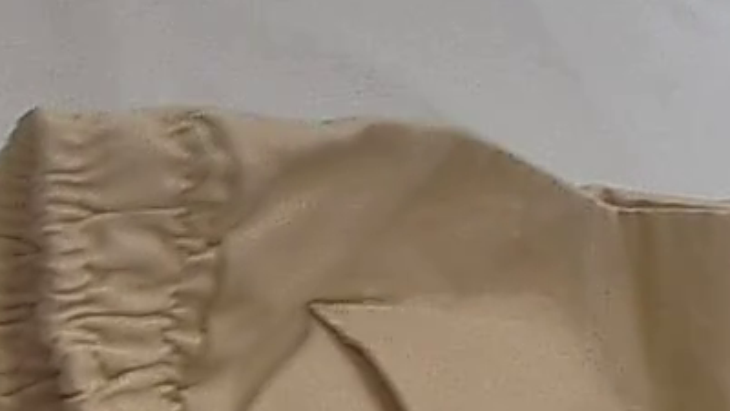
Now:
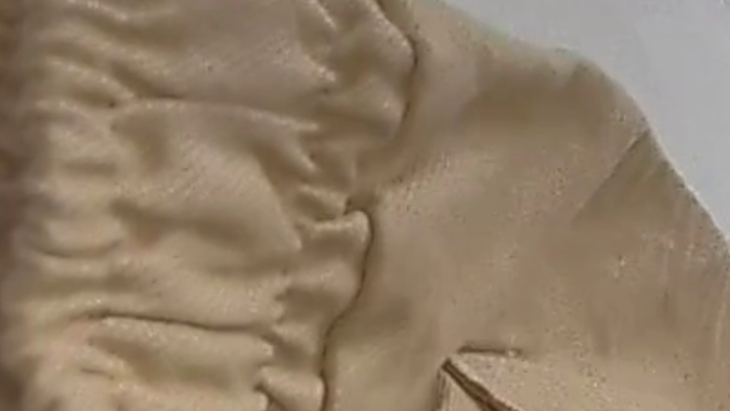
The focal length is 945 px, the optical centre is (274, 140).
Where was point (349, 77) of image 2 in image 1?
[198, 182]
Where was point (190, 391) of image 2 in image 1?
[130, 345]
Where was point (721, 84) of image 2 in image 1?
[632, 34]
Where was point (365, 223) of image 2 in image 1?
[215, 253]
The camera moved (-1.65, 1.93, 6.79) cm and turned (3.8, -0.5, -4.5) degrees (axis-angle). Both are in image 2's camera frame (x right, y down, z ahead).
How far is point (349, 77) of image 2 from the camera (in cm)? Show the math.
In image 1: (198, 182)
Lens distortion: small
Without the rotation = (198, 182) rotated by (-3.8, 0.5, 4.5) degrees = (200, 239)
Parallax in y = 239 - 77 = 162 px
Pixels from centre = 239 - 140 = 99 px
Depth = (focal length · move down - pixels from centre · move ahead) / parallax = (945 · 1.93 - 99 · 6.79) / 162 = (1823.85 - 672.21) / 162 = 1151.64 / 162 = 7.1 cm
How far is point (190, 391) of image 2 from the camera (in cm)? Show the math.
In image 1: (130, 345)
Lens distortion: small
Without the rotation = (130, 345) rotated by (-3.8, 0.5, 4.5) degrees = (118, 399)
Parallax in x = 118 - 190 = -72 px
Pixels from centre = 118 - 274 = -156 px
Depth = (focal length · move right - pixels from centre · move ahead) / parallax = (945 · (-1.65) - (-156) · 6.79) / (-72) = (-1559.25 - (-1059.24)) / (-72) = -500.01 / (-72) = 6.9 cm
